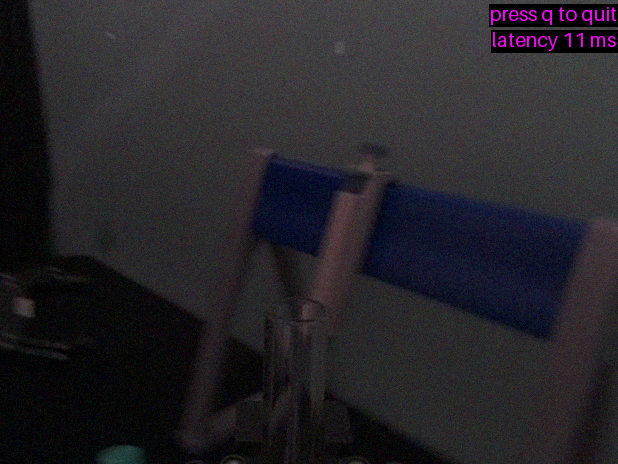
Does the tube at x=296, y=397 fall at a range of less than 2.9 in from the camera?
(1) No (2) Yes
1
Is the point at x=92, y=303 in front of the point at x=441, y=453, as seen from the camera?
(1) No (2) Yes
1
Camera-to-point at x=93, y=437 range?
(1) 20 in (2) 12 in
1
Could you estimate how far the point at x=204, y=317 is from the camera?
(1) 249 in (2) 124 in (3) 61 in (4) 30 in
4
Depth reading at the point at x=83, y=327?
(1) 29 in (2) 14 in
1
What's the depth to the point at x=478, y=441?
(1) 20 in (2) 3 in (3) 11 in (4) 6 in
1
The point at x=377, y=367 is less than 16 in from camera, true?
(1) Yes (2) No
2
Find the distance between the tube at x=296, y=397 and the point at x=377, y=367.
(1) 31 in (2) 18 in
2
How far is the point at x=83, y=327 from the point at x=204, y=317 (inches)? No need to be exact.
6 in
